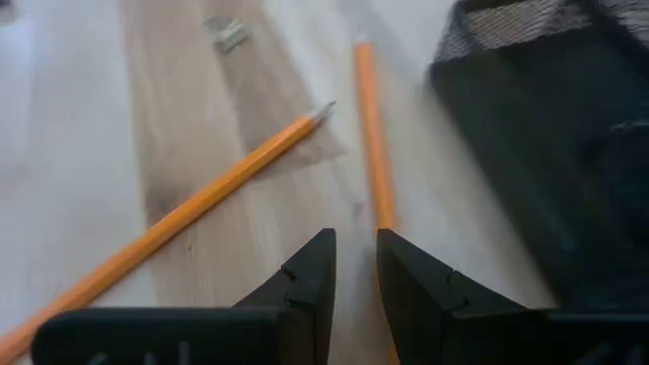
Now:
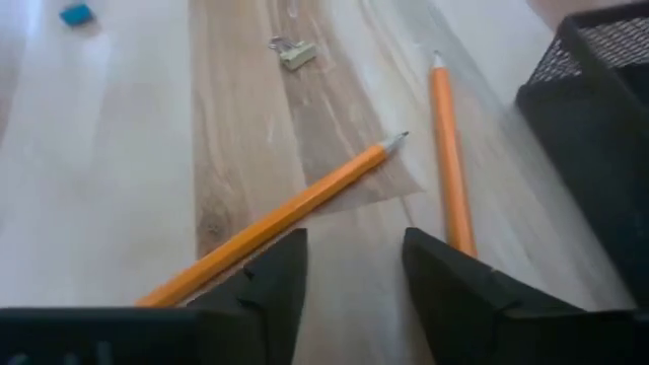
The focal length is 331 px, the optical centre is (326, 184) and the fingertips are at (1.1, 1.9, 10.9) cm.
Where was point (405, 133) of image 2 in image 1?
[332, 102]
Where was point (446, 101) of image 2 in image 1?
[369, 77]
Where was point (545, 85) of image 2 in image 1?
[447, 63]
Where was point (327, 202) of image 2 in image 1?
[263, 168]
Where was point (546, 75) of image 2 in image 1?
[446, 55]
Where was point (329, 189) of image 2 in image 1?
[264, 157]
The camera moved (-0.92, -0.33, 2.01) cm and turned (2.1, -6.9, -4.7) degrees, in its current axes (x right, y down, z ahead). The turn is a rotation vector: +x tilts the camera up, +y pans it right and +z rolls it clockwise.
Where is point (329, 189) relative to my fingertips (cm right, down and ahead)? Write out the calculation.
In image 1: (264, 157)
Lens distortion: small
With the camera's turn undone = (264, 157) rotated by (-2.1, 6.9, 4.7) degrees = (306, 166)
Parallax in x = 306 - 329 = -23 px
Pixels from centre = 306 - 326 = -20 px
Depth = (focal length * move right - pixels from centre * move ahead) / parallax = (331 * (-0.92) - (-20) * 2.01) / (-23) = (-304.52 - (-40.2)) / (-23) = -264.32 / (-23) = 11.5 cm
Right of the camera = (x - centre x) * depth / focal length = (329 - 326) * 11.5 / 331 = 0.1 cm
Down from the camera = (y - centre y) * depth / focal length = (189 - 184) * 11.5 / 331 = 0.2 cm
Offset = (right, down, depth) - fingertips = (0.1, 0.2, 11.5) - (1.1, 1.9, 10.9) = (-1.0, -1.7, 0.6) cm
Is that point where the fingertips would close? maybe
